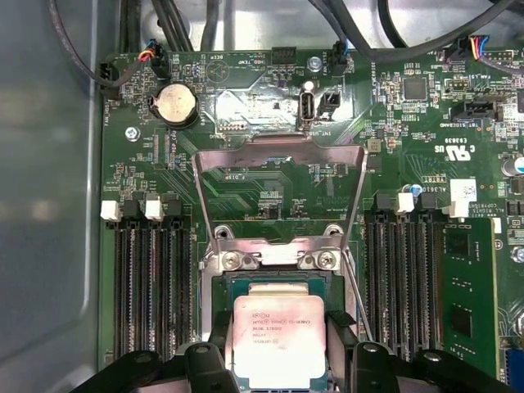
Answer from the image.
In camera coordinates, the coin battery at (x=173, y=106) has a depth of 16.2 cm.
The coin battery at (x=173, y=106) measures 2.3 cm across.
